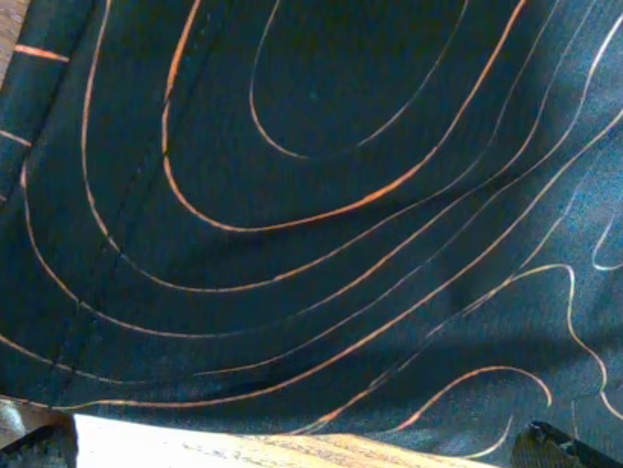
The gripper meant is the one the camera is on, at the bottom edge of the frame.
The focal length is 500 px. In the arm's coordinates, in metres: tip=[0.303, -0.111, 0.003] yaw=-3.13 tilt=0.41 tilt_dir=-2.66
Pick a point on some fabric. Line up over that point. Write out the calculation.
Fabric: at (384, 220)
Going straight down, the gripper lands at: (268, 414)
Error right in the picture ≈ 0.026 m
Error up in the picture ≈ 0.041 m
Picture right, in the arm's axes = (cos(yaw), sin(yaw)) = (cos(-3.13), sin(-3.13)) = (-1.000, -0.012)
Picture up, in the arm's axes = (-sin(yaw), cos(yaw)) = (0.012, -1.000)
Move = error right × picture right + error up × picture up = 0.026 × (-1.000, -0.012) + 0.041 × (0.012, -1.000) = (-0.026, -0.041) m
Goal = tip + move = (0.303, -0.111) + (-0.026, -0.041) = (0.277, -0.152) m
Distance to move = √((-0.026)² + (-0.041)²) = 0.049 m
Lined up before moving (within 0.02 m)? 0.049 ≥ 0.02, so no
